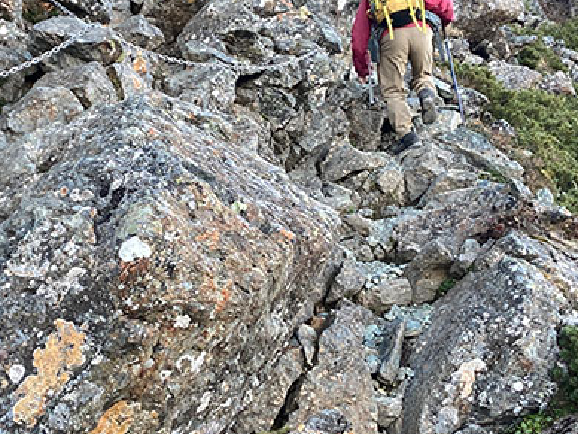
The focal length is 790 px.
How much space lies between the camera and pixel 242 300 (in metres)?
6.00

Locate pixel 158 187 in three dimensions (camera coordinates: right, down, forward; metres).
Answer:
(-1.00, -0.22, 5.94)

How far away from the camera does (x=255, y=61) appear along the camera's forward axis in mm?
11920

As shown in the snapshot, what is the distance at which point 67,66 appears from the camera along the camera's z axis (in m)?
9.11

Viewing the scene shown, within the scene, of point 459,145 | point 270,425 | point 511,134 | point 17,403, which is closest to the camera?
point 17,403

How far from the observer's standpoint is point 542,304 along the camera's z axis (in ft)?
25.6

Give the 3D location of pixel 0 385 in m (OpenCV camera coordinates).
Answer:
(-1.96, 1.14, 5.07)

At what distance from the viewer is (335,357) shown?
281 inches

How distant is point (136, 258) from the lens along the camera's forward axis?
18.0 ft

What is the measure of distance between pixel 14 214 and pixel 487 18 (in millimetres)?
17710

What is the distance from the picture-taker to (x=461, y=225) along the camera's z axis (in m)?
9.29

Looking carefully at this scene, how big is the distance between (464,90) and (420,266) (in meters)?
8.35

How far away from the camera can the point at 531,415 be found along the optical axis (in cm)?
709

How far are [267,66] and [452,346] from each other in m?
5.58

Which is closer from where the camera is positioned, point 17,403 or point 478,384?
point 17,403

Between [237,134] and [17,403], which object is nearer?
[17,403]

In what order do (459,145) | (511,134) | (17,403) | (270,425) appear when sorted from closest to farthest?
(17,403) → (270,425) → (459,145) → (511,134)

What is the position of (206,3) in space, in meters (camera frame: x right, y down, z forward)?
(-1.37, -3.38, 12.87)

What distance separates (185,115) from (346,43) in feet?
21.8

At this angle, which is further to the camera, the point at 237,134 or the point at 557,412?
the point at 237,134

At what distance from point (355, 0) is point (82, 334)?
43.8 ft

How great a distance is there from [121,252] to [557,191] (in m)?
9.51

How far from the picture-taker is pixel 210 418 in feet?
19.6
